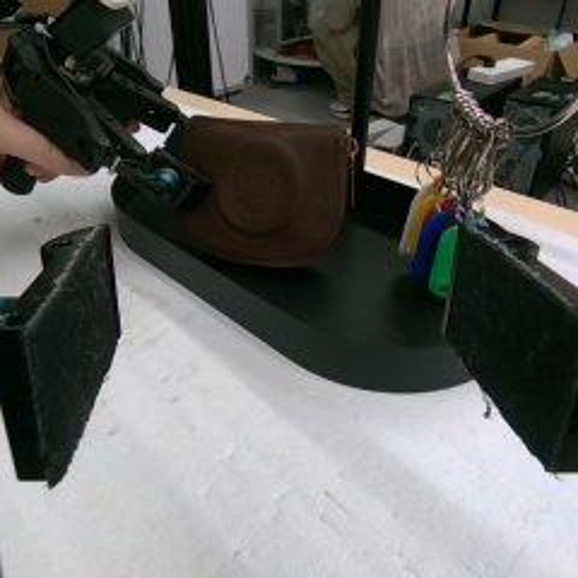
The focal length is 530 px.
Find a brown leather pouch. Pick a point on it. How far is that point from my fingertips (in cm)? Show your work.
Where the fingertips would meet: pixel (281, 318), depth ≈ 11.2 cm
Brown leather pouch: pixel (273, 164), depth ≈ 29.3 cm
Forward = object depth - fingertip depth = 29.3 - 11.2 = 18.1 cm
Right of the fingertips ≈ 1.0 cm
Down from the fingertips ≈ -7.5 cm
Straight-line distance = √(forward² + right² + down²) = √(18.1² + 1.0² + (-7.5)²) = 19.6 cm
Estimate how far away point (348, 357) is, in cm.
24.5
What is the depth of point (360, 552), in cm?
19.1
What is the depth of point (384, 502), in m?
0.206
